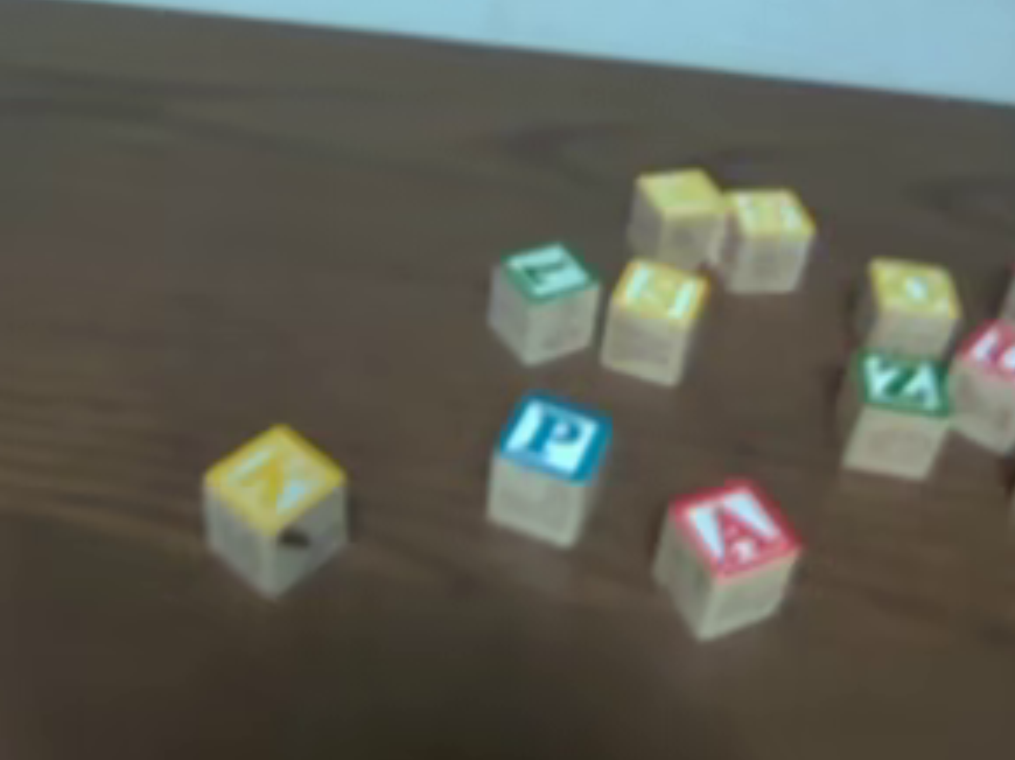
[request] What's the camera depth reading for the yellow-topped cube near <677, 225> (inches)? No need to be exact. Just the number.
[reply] 18
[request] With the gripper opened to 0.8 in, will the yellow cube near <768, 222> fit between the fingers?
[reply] Nope
